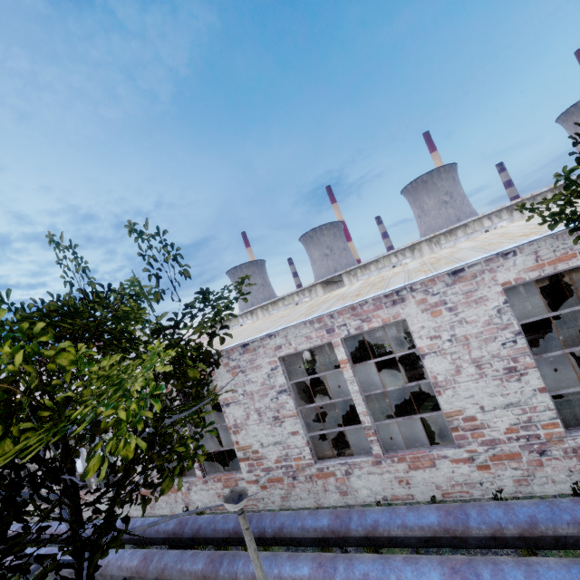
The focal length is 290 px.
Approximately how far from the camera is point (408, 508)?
518 cm

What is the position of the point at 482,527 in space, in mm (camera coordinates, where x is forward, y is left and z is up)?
(4480, -2975, -3675)

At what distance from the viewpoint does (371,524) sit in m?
5.25

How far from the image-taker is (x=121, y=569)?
659 cm

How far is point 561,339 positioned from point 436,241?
15.5 m

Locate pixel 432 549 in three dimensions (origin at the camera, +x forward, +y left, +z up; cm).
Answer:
(570, -280, -510)

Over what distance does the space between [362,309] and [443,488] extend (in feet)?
14.9

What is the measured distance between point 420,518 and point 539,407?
3.41 m

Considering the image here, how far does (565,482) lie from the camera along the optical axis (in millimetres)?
5844

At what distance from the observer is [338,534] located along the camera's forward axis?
5.45 metres

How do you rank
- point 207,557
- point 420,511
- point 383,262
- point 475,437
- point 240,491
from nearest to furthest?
point 240,491 < point 420,511 < point 207,557 < point 475,437 < point 383,262

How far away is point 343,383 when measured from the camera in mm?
18984

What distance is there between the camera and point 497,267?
6133 mm

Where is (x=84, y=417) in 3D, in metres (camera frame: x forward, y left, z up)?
(2.11, 1.49, -0.93)

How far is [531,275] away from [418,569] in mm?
5559

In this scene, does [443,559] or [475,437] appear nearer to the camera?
[443,559]

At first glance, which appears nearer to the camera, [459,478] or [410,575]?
[410,575]

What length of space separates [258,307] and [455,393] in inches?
1137

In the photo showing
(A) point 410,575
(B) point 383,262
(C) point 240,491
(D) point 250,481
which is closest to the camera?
(C) point 240,491

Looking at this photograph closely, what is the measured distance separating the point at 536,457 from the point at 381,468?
3.27 m

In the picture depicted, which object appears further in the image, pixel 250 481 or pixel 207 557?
pixel 250 481

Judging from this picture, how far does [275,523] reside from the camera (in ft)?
20.2

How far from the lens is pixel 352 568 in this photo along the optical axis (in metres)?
4.45
